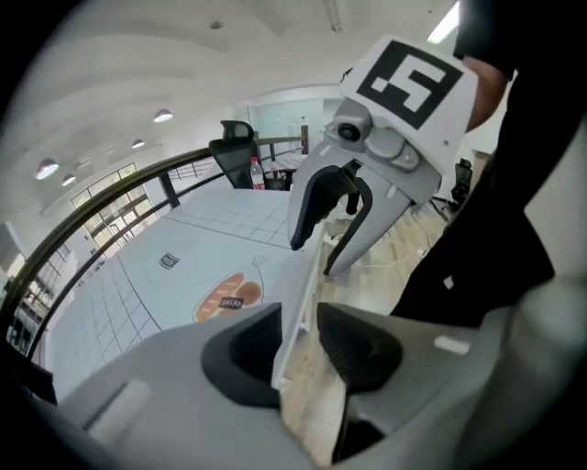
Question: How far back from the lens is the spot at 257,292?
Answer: 0.248m

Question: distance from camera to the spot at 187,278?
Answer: 0.267m

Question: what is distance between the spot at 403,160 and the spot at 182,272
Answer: 0.441m

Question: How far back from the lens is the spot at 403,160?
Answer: 0.077m

